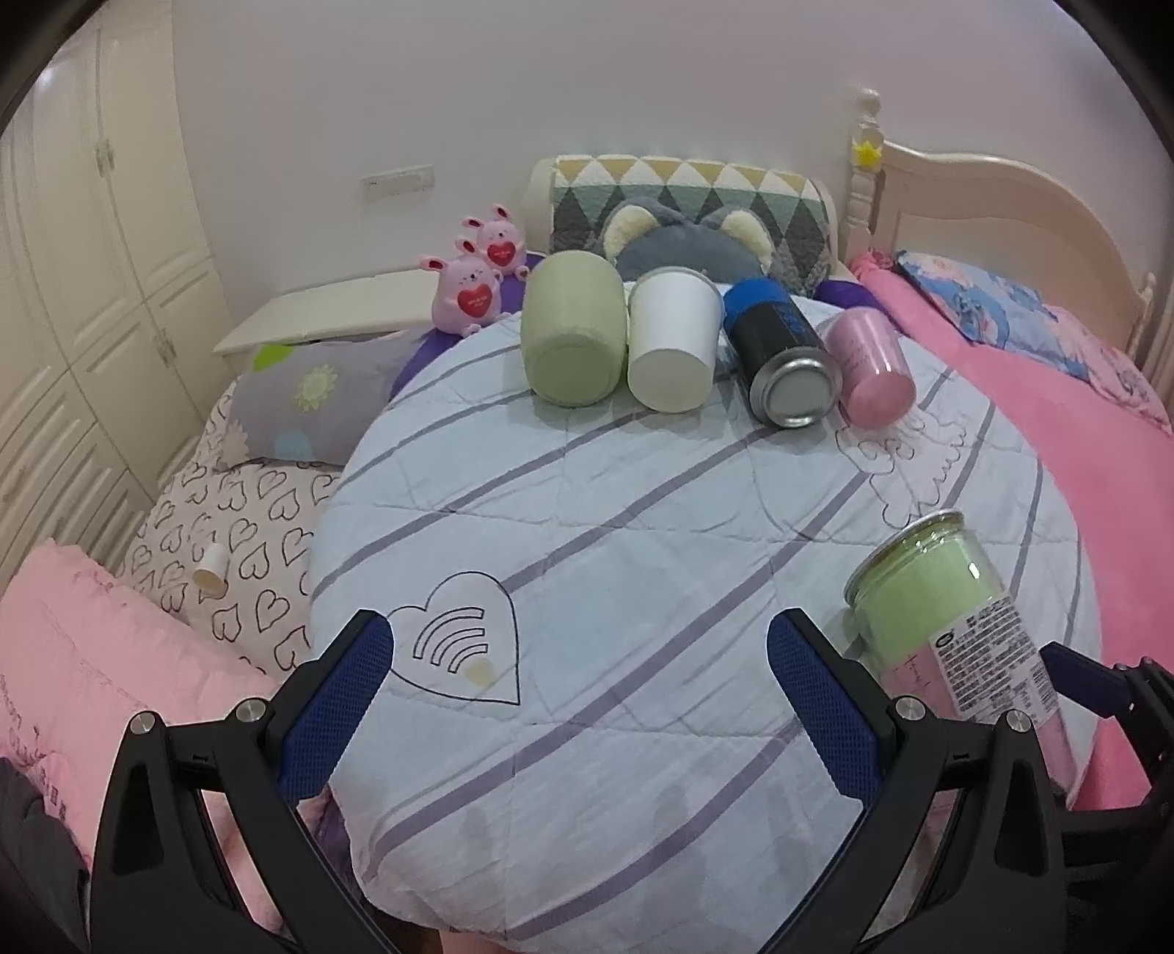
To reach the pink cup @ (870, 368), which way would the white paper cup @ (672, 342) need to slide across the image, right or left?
right
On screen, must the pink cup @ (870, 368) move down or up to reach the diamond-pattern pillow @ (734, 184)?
up
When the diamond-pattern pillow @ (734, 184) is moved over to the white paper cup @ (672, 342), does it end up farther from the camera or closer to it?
closer
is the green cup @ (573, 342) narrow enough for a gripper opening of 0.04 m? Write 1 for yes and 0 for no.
0
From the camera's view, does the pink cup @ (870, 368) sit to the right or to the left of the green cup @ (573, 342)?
right
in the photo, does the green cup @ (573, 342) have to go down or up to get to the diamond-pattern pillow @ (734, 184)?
up
